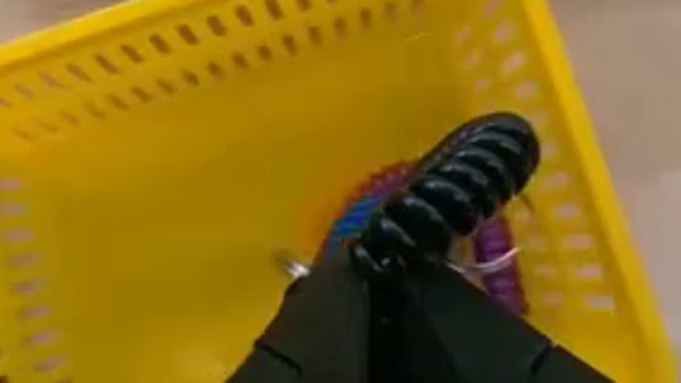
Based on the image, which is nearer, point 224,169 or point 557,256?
point 557,256

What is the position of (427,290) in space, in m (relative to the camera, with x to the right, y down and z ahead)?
(0.010, 0.011, 0.092)

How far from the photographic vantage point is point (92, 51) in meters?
0.181

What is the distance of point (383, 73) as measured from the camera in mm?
222

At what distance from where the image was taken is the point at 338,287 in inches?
3.59

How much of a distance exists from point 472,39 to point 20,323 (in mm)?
141

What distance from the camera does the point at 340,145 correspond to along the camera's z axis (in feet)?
0.729

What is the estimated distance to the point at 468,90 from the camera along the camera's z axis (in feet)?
0.703

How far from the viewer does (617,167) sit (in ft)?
0.718

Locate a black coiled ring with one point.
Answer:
(453, 189)

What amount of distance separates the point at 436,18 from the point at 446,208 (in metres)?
0.126

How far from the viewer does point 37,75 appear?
0.602 ft

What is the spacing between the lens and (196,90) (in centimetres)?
22.0

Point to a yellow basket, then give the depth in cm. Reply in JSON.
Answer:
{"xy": [114, 157], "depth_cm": 22.6}

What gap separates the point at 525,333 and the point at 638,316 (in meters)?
0.092

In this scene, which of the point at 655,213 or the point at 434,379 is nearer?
the point at 434,379

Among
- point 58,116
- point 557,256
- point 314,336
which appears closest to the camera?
point 314,336

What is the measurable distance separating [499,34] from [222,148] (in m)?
0.086

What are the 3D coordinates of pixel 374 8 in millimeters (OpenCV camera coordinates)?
(9, -48, 202)
